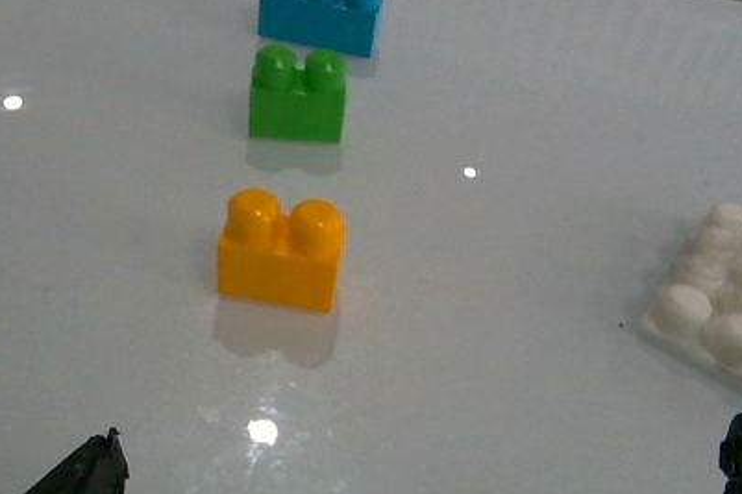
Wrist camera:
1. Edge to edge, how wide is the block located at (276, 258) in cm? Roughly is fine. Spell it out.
six centimetres
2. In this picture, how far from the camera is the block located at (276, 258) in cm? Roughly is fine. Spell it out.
thirty-seven centimetres
